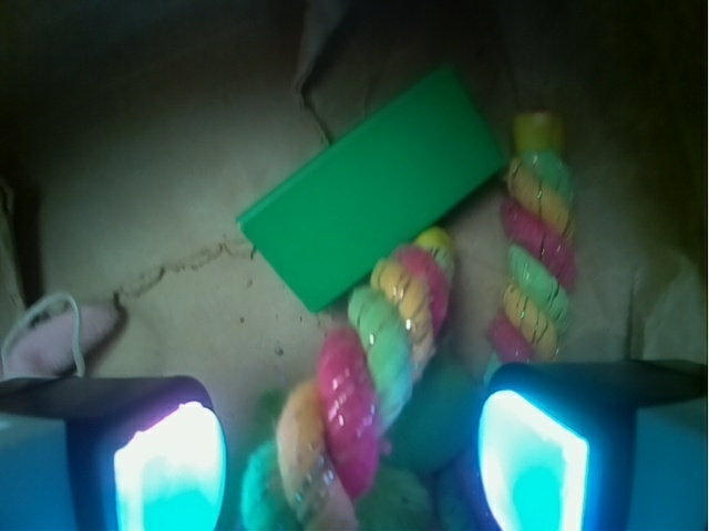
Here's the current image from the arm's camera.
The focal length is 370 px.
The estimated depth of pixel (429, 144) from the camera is 85 mm.
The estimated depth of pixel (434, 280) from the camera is 72 mm.
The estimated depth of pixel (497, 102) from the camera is 99 mm.
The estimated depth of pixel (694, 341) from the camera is 78 mm.
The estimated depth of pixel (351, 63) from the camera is 98 mm.
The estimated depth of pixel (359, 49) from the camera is 98 mm.
